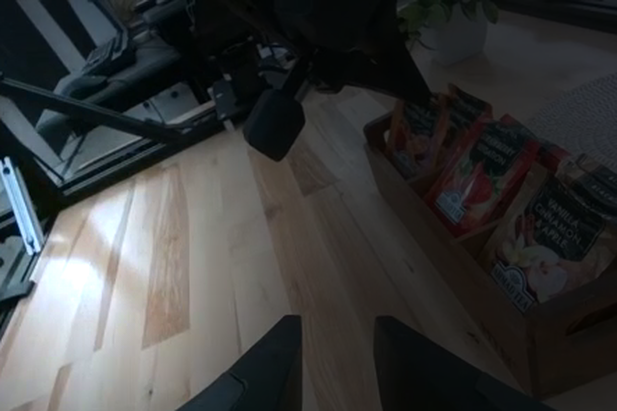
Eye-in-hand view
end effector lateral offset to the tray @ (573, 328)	Right: 11.6 centimetres
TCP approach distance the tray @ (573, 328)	8.5 centimetres
